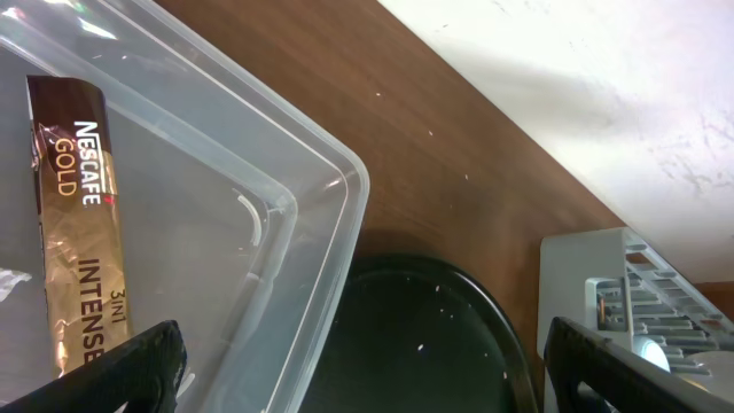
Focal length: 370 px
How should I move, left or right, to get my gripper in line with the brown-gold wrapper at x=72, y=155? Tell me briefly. Pretty sure it's left.
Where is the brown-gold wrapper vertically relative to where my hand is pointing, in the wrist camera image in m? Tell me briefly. Approximately 0.009 m up.
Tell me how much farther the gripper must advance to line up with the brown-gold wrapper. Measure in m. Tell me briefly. 0.123 m from the fingertips.
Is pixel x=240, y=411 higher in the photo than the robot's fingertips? No.
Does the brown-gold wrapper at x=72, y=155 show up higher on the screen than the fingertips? Yes.
